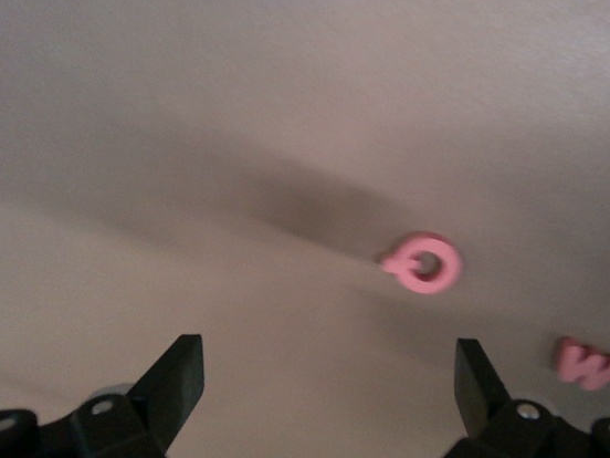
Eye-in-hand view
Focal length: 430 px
Depth to the pink letter seen at (422, 262), please. (Unit: cm) Round it. Just the number.
23
Does the pink letter seen at (422, 262) appear on the left or right relative to the tool tip?
right
